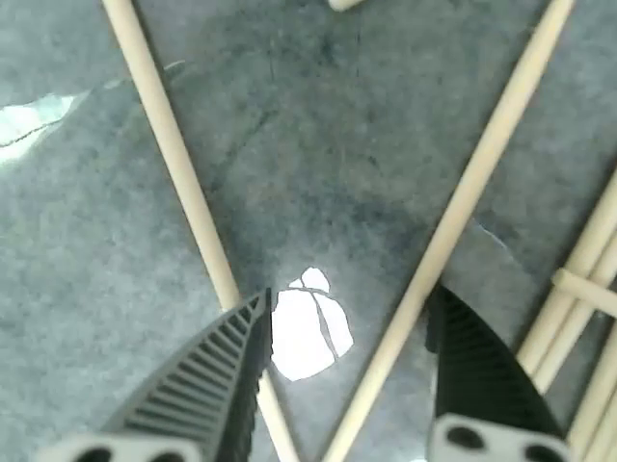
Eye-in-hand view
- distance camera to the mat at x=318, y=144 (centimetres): 12.5
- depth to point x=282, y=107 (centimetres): 12.0
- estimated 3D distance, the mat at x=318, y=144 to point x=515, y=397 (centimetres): 7.8
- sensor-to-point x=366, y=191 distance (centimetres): 13.0
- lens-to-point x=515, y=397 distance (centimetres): 8.2
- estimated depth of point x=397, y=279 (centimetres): 13.9
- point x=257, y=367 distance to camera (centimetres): 10.6
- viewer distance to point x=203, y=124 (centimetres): 12.3
